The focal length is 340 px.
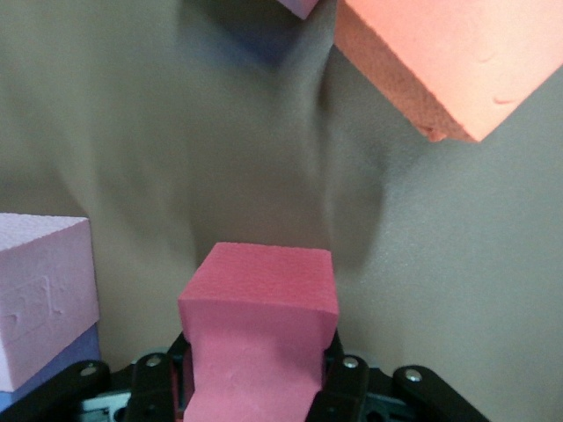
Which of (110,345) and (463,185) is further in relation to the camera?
(110,345)

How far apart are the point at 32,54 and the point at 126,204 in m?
0.084

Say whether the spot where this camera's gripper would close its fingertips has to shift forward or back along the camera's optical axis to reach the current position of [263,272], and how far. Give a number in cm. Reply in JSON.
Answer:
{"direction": "back", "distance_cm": 2.0}

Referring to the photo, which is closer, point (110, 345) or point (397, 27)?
point (397, 27)

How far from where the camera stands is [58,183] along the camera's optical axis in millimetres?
181

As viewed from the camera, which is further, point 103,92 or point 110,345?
point 110,345

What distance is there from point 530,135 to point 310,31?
4.32 inches

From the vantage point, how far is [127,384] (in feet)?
0.360

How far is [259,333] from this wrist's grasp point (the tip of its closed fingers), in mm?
46

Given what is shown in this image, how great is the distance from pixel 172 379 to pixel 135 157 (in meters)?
0.113

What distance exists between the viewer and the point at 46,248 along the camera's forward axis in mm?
157

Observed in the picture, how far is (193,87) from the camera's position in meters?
0.162

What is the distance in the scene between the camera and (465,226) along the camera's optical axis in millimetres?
166

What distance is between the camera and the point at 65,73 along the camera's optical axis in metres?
0.166

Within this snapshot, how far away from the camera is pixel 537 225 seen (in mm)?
162

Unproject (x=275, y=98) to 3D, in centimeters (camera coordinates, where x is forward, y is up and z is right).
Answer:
(15.9, 5.5, -0.4)

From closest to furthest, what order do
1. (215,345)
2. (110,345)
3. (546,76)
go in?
(546,76) → (215,345) → (110,345)

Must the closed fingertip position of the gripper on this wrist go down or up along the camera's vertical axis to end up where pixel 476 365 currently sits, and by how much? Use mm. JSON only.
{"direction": "down", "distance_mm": 20}

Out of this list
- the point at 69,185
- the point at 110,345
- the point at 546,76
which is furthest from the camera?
the point at 110,345

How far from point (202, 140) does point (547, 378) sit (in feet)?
0.722

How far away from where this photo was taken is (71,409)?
0.096 metres

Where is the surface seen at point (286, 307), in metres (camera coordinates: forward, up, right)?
(0.118, -0.032, 0.001)

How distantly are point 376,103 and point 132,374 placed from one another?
0.477ft

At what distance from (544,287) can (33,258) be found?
24.2 cm

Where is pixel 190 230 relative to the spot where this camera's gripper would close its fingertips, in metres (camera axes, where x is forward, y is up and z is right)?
(0.016, 0.054, -0.039)

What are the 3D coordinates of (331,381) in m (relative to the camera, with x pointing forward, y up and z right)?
(0.104, -0.051, 0.014)

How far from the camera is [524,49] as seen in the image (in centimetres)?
9.3
